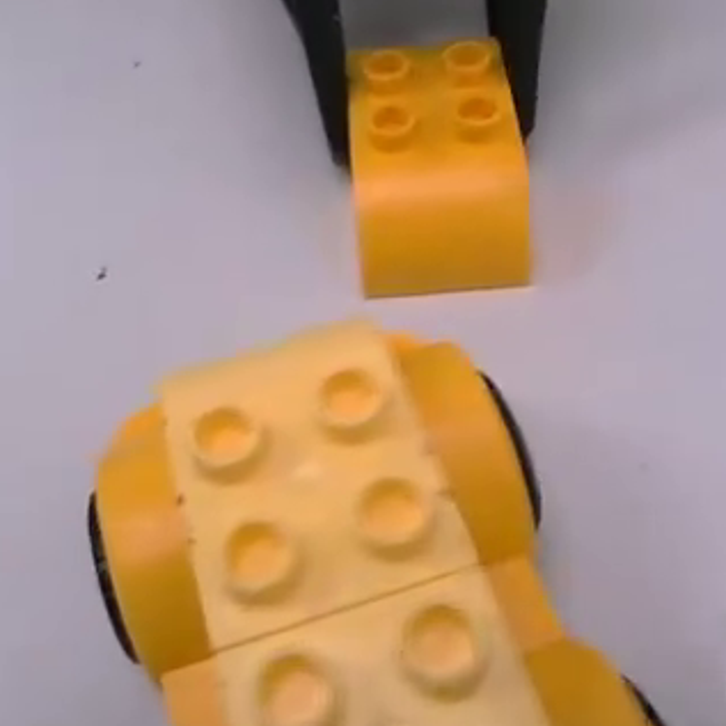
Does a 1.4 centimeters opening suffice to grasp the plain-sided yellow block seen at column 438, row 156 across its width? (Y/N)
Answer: N.
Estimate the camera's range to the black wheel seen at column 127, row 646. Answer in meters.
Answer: About 0.125 meters.
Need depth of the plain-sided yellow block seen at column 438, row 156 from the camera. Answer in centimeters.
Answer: About 16.7 centimeters.
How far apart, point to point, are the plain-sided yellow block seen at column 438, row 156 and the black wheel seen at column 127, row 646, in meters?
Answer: About 0.100 meters.
